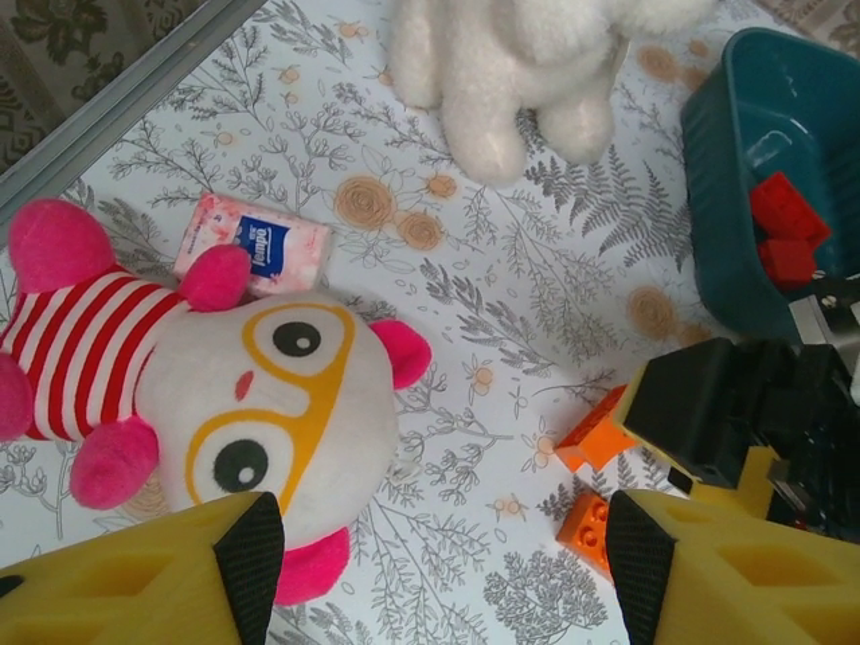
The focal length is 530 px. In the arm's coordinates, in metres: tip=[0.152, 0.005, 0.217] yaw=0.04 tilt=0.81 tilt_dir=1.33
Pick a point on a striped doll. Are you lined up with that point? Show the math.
Striped doll: at (257, 405)
Spot straight below the gripper: (351, 505)
Gap right in the picture ≈ -0.041 m
Gap up in the picture ≈ 0.040 m
Picture right, in the arm's axes = (cos(yaw), sin(yaw)) = (cos(0.04), sin(0.04)) = (0.999, 0.040)
Picture up, in the arm's axes = (-sin(yaw), cos(yaw)) = (-0.040, 0.999)
Move = gap right × picture right + gap up × picture up = -0.041 × (0.999, 0.040) + 0.040 × (-0.040, 0.999) = (-0.043, 0.038) m
Target = tip + move = (0.152, 0.005) + (-0.043, 0.038) = (0.109, 0.043) m
Length of the move = √((-0.043)² + 0.038²) = 0.057 m
Lined up (within 0.02 m)? 0.057 ≥ 0.02, so no
